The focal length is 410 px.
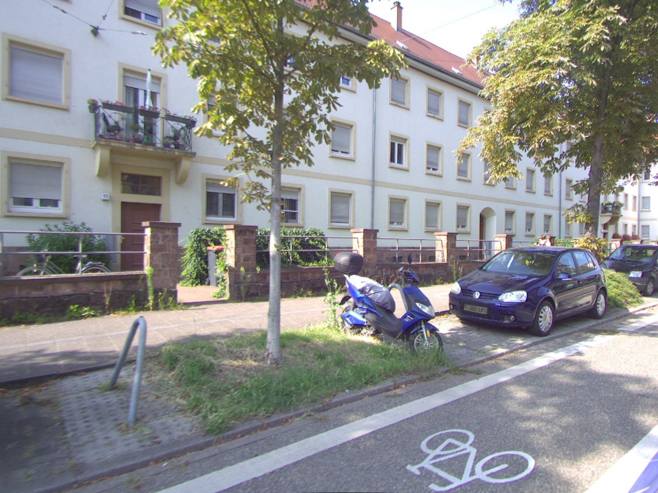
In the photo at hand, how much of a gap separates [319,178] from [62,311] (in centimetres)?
1176

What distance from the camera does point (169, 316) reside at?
23.9ft

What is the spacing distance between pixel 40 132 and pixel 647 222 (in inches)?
2045

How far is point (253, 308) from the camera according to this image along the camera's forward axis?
8042mm

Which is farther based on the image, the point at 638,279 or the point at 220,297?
the point at 638,279

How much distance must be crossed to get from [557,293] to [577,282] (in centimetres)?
87

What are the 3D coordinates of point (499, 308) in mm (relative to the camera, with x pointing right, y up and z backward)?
(2866, -997, -6722)

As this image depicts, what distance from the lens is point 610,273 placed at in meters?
10.2

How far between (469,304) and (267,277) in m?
4.43

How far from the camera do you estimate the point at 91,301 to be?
7162 mm

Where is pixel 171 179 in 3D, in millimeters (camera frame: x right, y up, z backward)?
(-5166, 2114, -13698)

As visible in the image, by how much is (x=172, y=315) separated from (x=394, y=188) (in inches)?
572

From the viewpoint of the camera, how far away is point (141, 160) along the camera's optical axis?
13272 mm

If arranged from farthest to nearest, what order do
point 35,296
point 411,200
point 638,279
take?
point 411,200 → point 638,279 → point 35,296

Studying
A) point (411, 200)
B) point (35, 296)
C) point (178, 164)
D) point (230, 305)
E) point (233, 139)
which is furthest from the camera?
point (411, 200)

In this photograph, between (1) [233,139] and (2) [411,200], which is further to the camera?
(2) [411,200]

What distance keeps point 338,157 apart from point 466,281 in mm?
11534

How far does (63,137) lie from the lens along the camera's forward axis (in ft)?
39.4

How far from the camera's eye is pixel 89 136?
1240 cm

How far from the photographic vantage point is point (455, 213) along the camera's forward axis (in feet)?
75.1

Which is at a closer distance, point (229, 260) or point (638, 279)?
point (229, 260)

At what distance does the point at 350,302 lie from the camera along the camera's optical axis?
6309mm

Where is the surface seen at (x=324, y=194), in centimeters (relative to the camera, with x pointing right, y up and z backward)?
(-18, 214, -1749)
